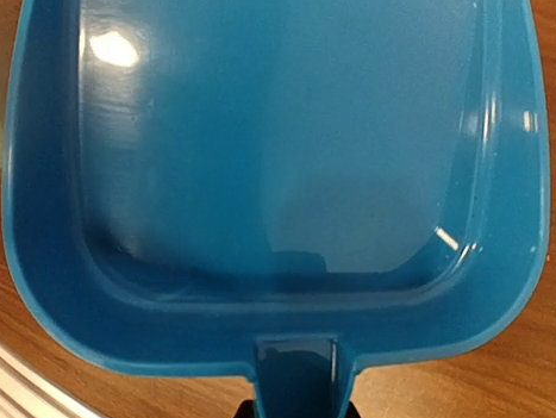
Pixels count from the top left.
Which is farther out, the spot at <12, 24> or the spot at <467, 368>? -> The spot at <12, 24>
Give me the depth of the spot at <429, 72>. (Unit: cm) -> 9.5 cm
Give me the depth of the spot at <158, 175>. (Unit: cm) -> 9.5 cm
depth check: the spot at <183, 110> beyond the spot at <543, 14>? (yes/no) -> No
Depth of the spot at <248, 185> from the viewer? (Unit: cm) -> 9.6 cm
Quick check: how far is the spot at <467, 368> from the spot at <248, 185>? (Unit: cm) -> 14.2 cm
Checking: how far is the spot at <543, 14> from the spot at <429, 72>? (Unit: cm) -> 13.0 cm
